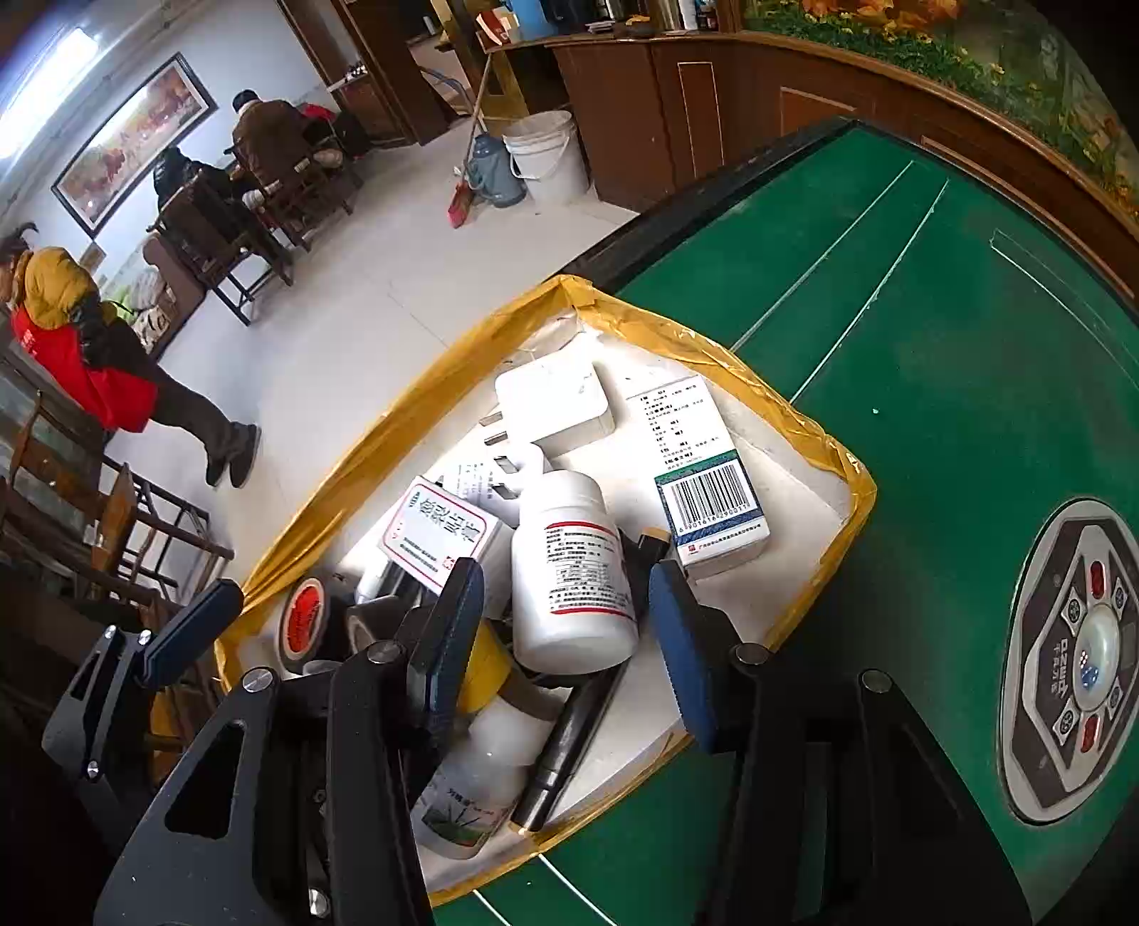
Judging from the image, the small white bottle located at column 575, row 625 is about 6.7 cm long.
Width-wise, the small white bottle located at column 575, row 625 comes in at 3.3 cm.
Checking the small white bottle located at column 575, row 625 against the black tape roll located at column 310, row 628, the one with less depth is the small white bottle.
